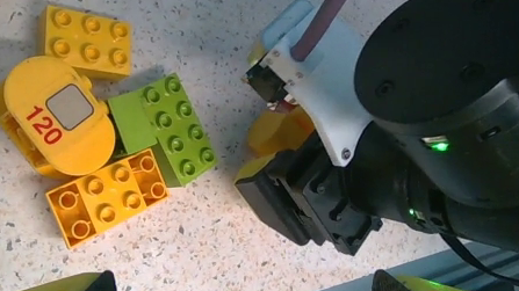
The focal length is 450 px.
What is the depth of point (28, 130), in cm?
21.0
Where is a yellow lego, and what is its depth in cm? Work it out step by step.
Pixel: (91, 42)
Edge pixels: (39, 33), (130, 54)
Span in pixels = √((130 - 39)² + (54 - 33)²) = 93 px
Real span ≈ 4.8 cm
Depth = focal length · real span / span in pixels = 450 · 4.8 / 93 = 23.2 cm
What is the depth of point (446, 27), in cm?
14.1
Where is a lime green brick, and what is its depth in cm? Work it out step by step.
Pixel: (137, 137)
Edge pixels: (123, 94), (141, 150)
Span in pixels = √((141 - 123)² + (150 - 94)²) = 59 px
Real span ≈ 3.2 cm
Depth = focal length · real span / span in pixels = 450 · 3.2 / 59 = 24.4 cm
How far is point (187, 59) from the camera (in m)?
0.308
